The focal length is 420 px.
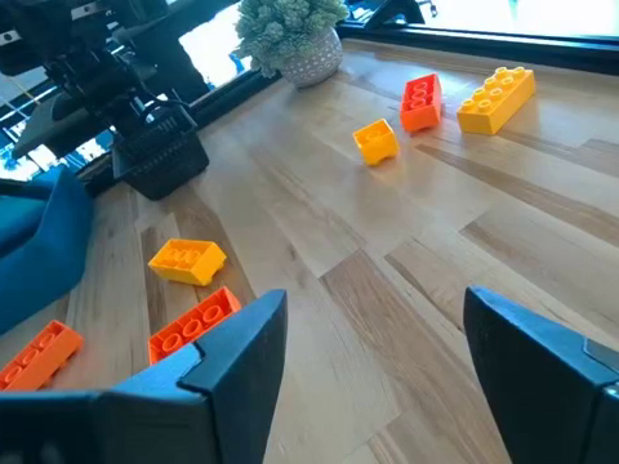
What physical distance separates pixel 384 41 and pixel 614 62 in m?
0.353

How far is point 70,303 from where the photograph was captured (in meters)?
0.447

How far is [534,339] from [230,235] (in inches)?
13.64

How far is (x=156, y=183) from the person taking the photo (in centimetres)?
52.4

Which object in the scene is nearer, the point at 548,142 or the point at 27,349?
the point at 548,142

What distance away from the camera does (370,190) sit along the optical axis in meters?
0.346

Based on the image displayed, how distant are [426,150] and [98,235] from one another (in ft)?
1.391

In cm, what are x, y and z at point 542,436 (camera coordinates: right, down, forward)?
(4.1, 3.6, 7.0)

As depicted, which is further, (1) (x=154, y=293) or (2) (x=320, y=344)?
(1) (x=154, y=293)

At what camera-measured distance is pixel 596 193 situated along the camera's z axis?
23.5 centimetres

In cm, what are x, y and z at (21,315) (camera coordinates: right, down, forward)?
(-30.2, 8.8, 45.9)

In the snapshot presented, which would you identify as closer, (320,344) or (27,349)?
(320,344)

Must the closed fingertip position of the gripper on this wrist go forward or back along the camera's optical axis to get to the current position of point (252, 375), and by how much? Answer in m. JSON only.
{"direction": "back", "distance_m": 0.032}

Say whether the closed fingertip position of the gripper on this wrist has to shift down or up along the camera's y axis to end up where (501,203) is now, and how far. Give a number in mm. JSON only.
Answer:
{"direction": "up", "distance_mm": 38}

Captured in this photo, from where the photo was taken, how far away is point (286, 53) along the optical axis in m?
0.531

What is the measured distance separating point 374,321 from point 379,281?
3.1 cm

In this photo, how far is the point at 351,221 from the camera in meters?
0.329

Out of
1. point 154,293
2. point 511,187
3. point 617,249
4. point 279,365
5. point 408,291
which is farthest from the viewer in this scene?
point 154,293

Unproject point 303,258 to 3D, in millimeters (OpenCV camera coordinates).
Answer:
(-4, 20, 322)

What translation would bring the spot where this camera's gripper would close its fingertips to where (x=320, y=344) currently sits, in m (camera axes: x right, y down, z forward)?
(-0.012, 0.050, 0.146)

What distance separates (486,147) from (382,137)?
87mm

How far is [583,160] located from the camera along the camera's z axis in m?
0.259

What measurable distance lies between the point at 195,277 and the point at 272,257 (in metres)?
0.064

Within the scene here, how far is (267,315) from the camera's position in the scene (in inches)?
3.45

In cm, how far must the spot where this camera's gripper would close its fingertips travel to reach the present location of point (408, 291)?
15.0

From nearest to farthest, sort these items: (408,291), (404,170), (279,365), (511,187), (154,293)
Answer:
1. (279,365)
2. (408,291)
3. (511,187)
4. (404,170)
5. (154,293)

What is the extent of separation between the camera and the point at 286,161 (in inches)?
18.06
